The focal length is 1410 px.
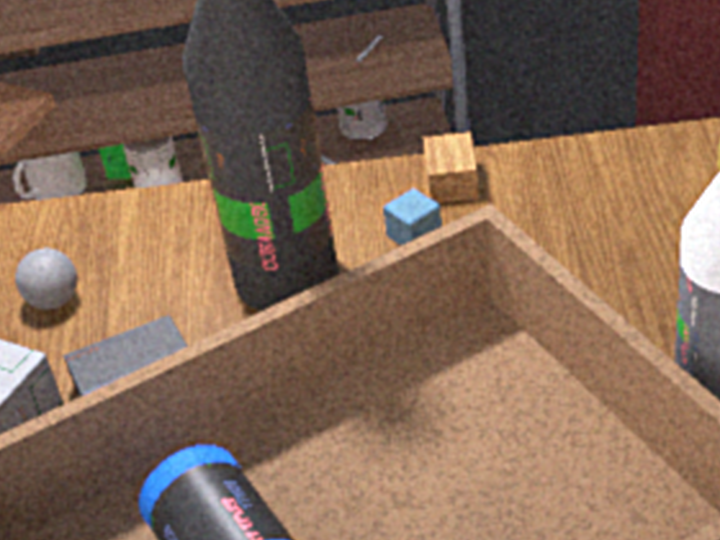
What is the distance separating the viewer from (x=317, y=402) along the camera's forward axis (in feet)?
3.004

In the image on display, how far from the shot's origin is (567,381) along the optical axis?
904 millimetres

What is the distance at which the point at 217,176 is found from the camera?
0.928 meters

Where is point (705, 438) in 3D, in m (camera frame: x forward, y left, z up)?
(0.789, -0.196, -0.095)

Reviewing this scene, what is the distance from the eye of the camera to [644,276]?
97.7 centimetres

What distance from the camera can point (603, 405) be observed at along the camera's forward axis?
34.86 inches

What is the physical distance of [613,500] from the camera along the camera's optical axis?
2.711 feet

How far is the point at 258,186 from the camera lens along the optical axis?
36.16 inches

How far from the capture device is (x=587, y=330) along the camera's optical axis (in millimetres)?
863

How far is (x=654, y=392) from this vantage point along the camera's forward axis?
82.0 cm

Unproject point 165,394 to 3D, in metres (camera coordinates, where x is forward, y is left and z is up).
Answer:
(0.860, 0.118, -0.076)

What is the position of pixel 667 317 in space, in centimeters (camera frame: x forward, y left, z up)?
(94.4, -20.7, -3.2)
